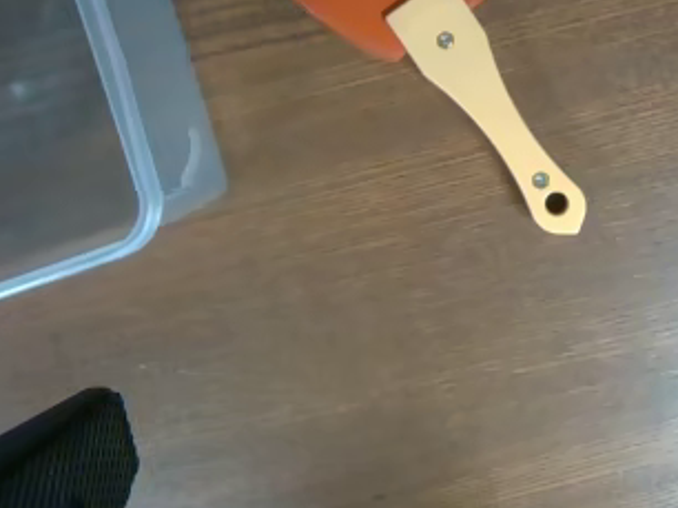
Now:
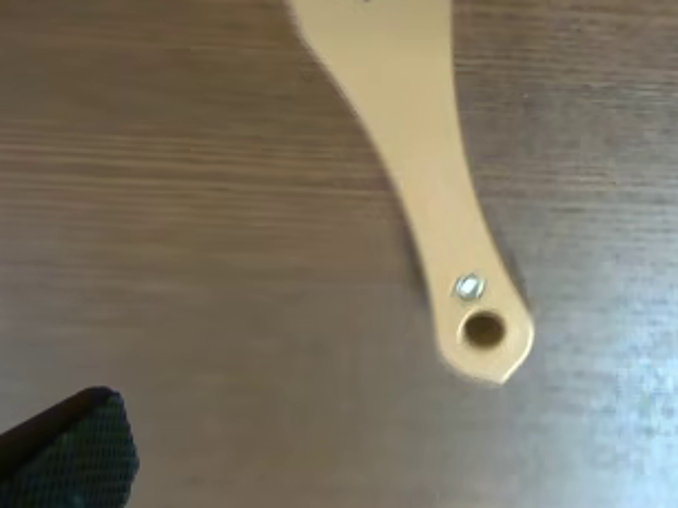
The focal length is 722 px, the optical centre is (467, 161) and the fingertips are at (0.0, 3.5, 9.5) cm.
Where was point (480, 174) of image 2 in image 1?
[533, 126]
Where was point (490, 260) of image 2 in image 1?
[550, 164]
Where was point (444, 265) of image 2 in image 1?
[523, 170]
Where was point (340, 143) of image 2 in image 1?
[454, 132]
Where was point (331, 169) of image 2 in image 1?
[453, 148]
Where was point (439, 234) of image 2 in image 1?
[517, 155]
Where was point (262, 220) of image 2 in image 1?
[425, 187]
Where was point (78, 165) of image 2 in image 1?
[327, 185]
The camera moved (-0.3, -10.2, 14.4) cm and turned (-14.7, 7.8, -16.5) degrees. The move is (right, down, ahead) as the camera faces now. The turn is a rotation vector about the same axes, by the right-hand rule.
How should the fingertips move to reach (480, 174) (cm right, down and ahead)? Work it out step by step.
Match in image 1: (533, 126)
Lens distortion: small
Corrected for the turn = (533, 126) rotated by (14.7, -7.8, 16.5) degrees = (471, -56)
Parallax in y = -56 − 174 = -230 px
Pixels from centre = -56 − 161 = -217 px
Depth = (focal length × move down − pixels from centre × move ahead) ÷ parallax = (722 × (-10.2) − (-217) × 14.4) ÷ (-230) = (-7364.4 − (-3124.8)) ÷ (-230) = -4239.6 ÷ (-230) = 18.4 cm
Right of the camera = (x − centre x) × depth ÷ focal length = (480 − 467) × 18.4 ÷ 722 = 0.3 cm
Down from the camera = (y − centre y) × depth ÷ focal length = (174 − 161) × 18.4 ÷ 722 = 0.3 cm
Offset = (right, down, depth) − fingertips = (0.3, 0.3, 18.4) − (0.0, 3.5, 9.5) = (0.3, -3.2, 8.9) cm
Between the fingers? no
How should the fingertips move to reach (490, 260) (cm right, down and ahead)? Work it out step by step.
Match in image 1: (550, 164)
Lens distortion: small
Corrected for the turn = (550, 164) rotated by (14.7, -7.8, 16.5) degrees = (476, -12)
Parallax in y = -12 − 260 = -272 px
Pixels from centre = -12 − 161 = -173 px
Depth = (focal length × move down − pixels from centre × move ahead) ÷ parallax = (722 × (-10.2) − (-173) × 14.4) ÷ (-272) = (-7364.4 − (-2491.2)) ÷ (-272) = -4873.2 ÷ (-272) = 17.9 cm
Right of the camera = (x − centre x) × depth ÷ focal length = (490 − 467) × 17.9 ÷ 722 = 0.6 cm
Down from the camera = (y − centre y) × depth ÷ focal length = (260 − 161) × 17.9 ÷ 722 = 2.5 cm
Offset = (right, down, depth) − fingertips = (0.6, 2.5, 17.9) − (0.0, 3.5, 9.5) = (0.6, -1.0, 8.4) cm
Between the fingers? no
